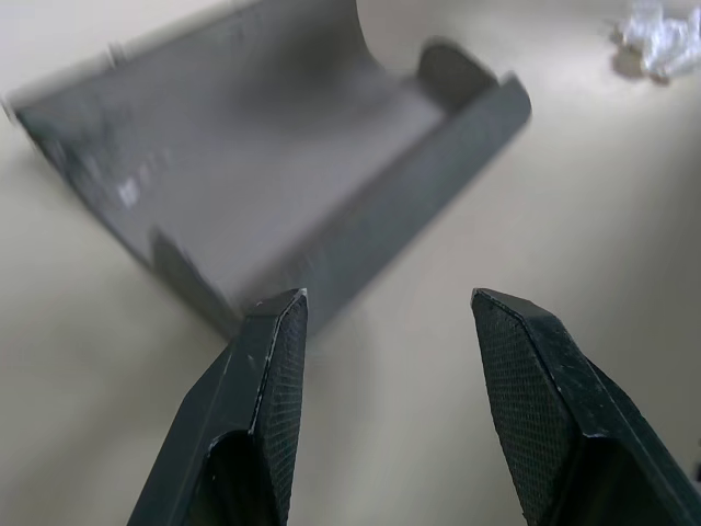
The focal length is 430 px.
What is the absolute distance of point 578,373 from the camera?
0.065 m

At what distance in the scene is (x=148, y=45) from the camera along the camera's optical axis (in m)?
0.193

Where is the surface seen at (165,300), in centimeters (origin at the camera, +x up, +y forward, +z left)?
(-1.1, 13.7, 5.9)

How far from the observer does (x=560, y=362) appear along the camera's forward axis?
0.220ft

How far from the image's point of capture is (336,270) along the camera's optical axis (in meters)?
0.136

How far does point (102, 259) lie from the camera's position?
5.59 inches

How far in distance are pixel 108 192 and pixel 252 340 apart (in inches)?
4.52

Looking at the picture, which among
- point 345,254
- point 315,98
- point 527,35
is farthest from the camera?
point 527,35

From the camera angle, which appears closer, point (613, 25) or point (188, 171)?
point (188, 171)

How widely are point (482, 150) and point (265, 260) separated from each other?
92 mm

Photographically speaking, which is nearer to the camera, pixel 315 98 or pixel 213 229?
pixel 213 229

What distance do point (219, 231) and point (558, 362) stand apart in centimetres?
12.0

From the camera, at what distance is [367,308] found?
0.143 metres

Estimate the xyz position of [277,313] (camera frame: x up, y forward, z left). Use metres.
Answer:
(-0.009, 0.081, 0.014)

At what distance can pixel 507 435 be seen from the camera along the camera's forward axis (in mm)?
81

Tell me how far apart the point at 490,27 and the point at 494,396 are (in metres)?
0.230

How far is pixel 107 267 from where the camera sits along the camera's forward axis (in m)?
0.141

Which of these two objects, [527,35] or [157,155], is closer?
[157,155]

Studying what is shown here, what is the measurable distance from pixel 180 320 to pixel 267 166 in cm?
7.0

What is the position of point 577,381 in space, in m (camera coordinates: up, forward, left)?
(-0.017, 0.064, -0.034)

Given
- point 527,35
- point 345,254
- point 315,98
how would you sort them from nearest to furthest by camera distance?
1. point 345,254
2. point 315,98
3. point 527,35

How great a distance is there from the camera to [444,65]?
7.77 inches
